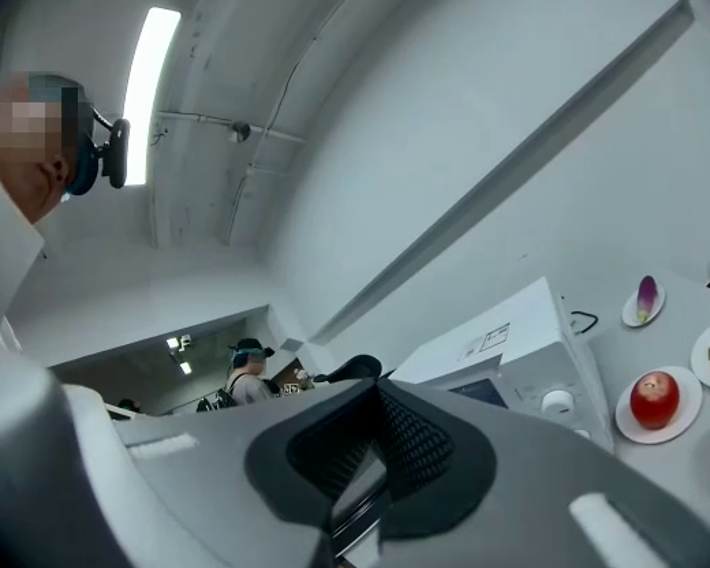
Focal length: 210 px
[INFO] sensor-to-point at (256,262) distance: 274 centimeters
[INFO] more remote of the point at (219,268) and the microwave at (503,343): The point at (219,268)
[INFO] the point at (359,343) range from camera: 208 centimeters
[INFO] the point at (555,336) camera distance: 16 centimeters
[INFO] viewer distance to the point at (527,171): 85 centimeters
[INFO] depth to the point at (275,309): 253 centimeters
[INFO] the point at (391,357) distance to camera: 184 centimeters
